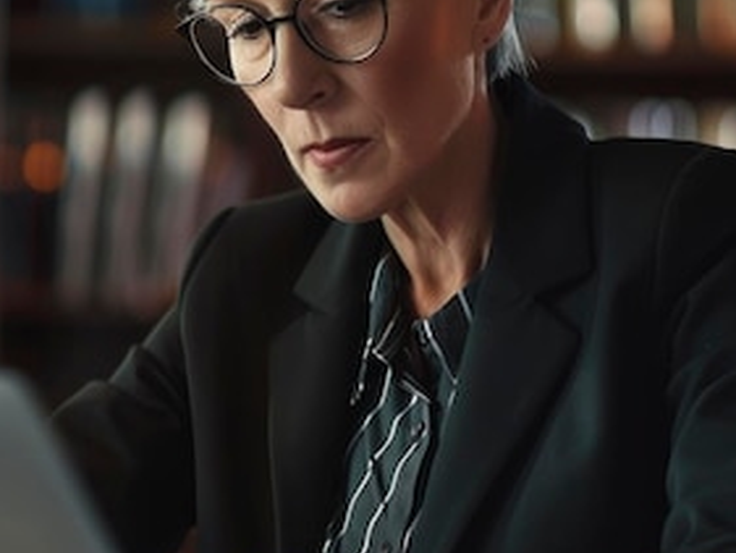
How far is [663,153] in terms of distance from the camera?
1718 mm

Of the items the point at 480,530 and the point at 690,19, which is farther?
the point at 690,19

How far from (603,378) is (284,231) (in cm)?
38

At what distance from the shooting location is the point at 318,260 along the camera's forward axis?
1.88 m

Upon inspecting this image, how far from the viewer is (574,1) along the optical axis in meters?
3.71

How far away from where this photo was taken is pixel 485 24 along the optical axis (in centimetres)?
181

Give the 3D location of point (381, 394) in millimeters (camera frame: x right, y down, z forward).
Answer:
(10, 87, 1812)

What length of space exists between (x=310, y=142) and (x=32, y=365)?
2.10 m

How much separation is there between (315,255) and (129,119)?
1827 mm

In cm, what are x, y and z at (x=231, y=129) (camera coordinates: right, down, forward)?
(-21, -22, 372)

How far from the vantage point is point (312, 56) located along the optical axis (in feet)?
5.59

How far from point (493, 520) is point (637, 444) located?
11 centimetres

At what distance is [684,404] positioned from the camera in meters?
1.56

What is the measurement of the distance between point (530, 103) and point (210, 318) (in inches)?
11.5

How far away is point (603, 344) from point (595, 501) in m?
0.11

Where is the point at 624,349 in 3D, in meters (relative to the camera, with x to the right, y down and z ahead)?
(0.17, 0.05, 1.62)

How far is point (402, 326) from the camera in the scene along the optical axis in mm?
1824

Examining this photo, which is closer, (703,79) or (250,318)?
(250,318)

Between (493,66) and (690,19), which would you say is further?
(690,19)

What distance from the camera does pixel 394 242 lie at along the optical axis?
6.06ft

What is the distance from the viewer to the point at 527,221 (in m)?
1.72
